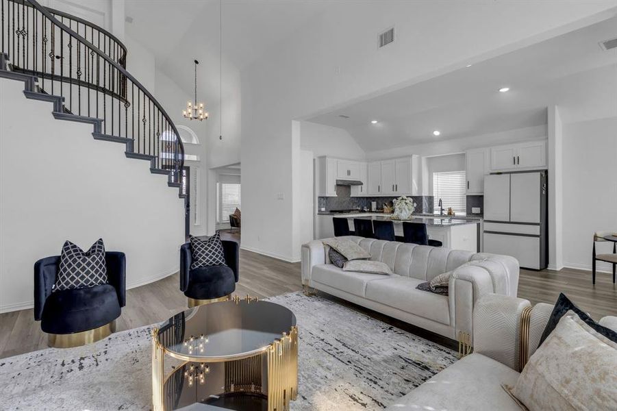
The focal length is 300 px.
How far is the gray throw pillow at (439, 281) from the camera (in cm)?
267.8
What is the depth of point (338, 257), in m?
3.818
